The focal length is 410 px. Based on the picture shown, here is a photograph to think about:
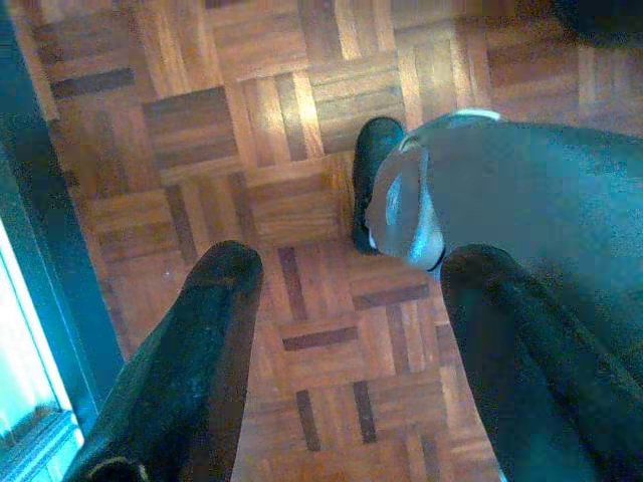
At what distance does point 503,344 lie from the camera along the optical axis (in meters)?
0.07

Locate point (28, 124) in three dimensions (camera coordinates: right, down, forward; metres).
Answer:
(-0.409, -0.161, 0.563)

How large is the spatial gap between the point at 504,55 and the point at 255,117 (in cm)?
35.0

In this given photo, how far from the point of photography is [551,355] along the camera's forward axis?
0.06m

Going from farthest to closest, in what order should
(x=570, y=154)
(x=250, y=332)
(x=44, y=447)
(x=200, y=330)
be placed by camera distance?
(x=44, y=447) → (x=570, y=154) → (x=250, y=332) → (x=200, y=330)

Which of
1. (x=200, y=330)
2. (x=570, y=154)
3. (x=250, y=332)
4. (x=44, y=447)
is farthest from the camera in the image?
(x=44, y=447)

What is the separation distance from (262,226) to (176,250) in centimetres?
13.6

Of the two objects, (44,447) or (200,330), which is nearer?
(200,330)

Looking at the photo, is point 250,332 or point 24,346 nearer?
point 250,332

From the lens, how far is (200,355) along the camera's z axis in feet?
0.20

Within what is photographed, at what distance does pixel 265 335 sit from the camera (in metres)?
0.66

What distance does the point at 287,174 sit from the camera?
594 mm

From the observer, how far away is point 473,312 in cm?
8.7

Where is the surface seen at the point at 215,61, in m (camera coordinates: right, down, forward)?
(-0.151, -0.247, 0.564)

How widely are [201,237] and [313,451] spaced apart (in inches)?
16.22

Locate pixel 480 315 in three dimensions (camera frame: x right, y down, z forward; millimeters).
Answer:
(32, 15, 83)

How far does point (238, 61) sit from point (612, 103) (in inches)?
20.33

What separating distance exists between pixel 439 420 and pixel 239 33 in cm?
66.9

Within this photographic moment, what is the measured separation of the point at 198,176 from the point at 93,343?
0.30 metres

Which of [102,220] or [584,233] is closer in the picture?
[584,233]

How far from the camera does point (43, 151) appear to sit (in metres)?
0.58

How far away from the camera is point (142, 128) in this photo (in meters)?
0.58

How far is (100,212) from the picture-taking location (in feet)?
1.99
